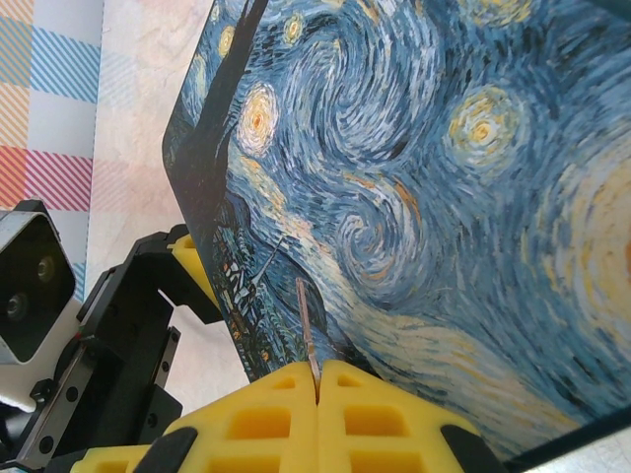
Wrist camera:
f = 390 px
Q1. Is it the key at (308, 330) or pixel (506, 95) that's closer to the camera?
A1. pixel (506, 95)

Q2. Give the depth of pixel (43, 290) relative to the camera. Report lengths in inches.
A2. approximately 5.8 in

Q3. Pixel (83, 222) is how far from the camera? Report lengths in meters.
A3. approximately 0.639 m

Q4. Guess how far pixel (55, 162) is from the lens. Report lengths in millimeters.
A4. approximately 598 mm

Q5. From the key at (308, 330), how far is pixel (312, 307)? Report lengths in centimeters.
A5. approximately 0.6 cm

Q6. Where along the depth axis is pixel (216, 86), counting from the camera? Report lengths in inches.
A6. approximately 5.8 in

